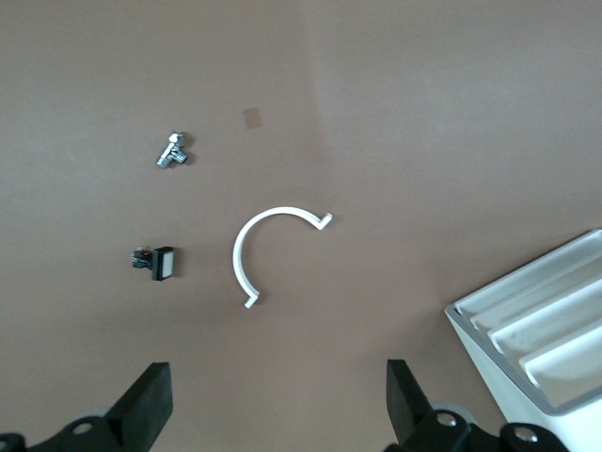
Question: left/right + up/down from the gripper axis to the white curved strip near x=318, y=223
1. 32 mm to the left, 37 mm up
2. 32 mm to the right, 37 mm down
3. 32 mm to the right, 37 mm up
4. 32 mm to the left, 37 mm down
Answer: 3

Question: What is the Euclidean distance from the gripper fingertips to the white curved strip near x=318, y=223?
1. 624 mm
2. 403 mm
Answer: 2

